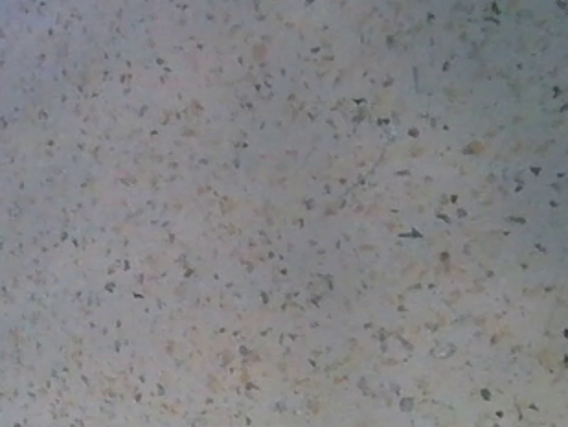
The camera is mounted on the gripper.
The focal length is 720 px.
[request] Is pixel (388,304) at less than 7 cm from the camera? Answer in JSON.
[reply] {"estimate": false}
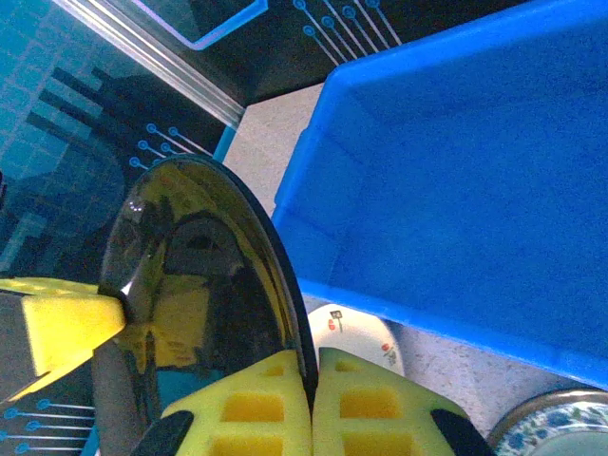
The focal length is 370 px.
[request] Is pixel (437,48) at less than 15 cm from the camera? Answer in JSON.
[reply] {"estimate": false}
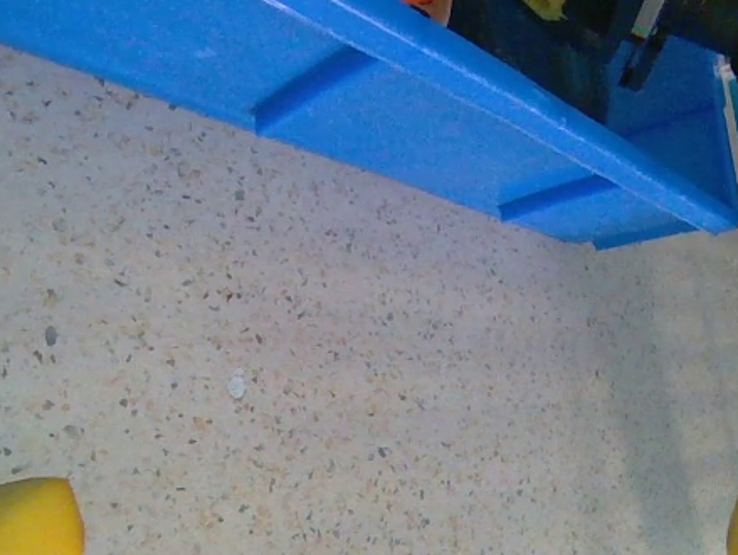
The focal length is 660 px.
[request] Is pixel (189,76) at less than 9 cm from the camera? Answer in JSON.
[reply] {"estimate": false}
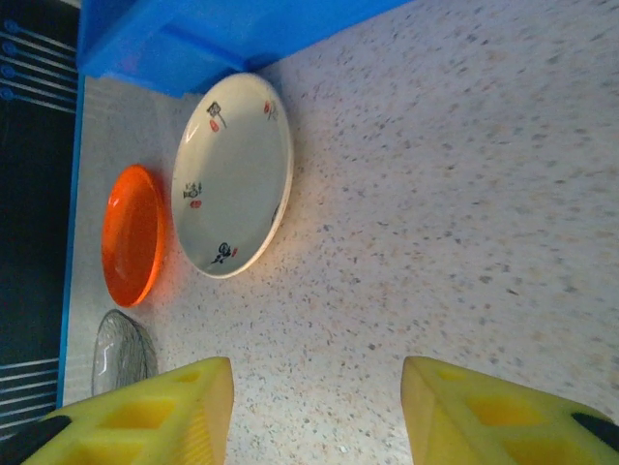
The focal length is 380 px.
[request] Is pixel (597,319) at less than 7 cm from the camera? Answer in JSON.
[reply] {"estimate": false}
